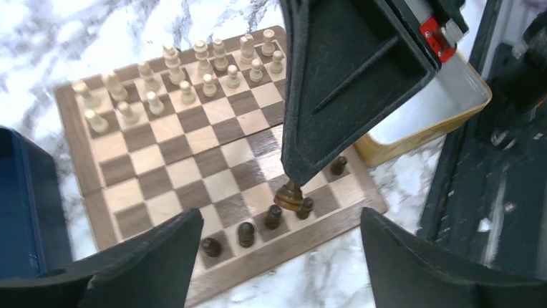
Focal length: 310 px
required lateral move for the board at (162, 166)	Left
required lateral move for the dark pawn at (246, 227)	Left
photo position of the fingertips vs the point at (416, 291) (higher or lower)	Higher
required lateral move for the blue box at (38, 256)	Left
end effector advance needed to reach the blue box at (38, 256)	3cm
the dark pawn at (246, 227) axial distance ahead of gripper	7cm
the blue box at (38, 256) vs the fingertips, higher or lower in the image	Lower
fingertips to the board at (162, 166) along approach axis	14cm
